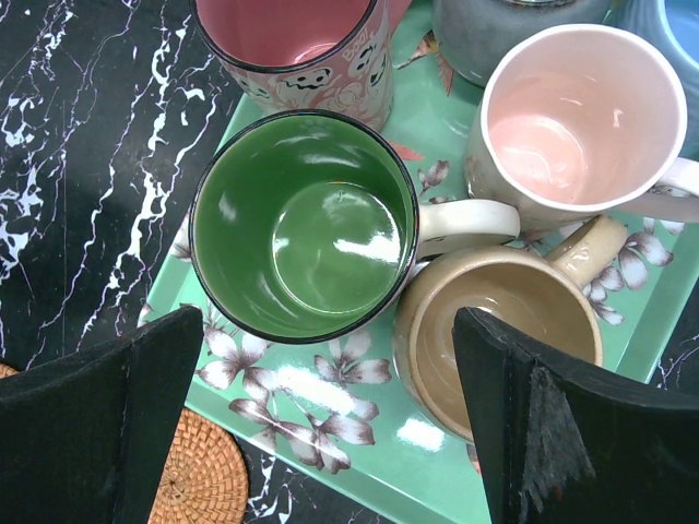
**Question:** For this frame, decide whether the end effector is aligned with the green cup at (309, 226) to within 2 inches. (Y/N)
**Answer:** N

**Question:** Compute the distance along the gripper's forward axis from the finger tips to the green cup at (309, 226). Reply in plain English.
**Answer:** Around 4.6 inches forward.

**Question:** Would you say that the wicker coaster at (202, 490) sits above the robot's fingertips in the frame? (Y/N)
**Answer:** N.

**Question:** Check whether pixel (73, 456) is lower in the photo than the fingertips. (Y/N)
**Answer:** Y.

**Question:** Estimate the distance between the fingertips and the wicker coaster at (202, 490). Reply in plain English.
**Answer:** The gap is 8.7 inches.

